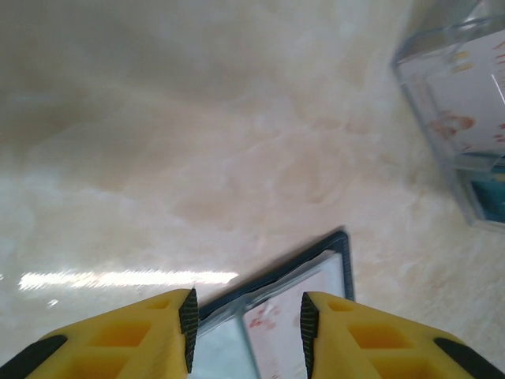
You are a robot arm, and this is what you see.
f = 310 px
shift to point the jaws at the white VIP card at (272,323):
right by 1 centimetre and down by 7 centimetres
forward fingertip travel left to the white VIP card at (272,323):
6 centimetres
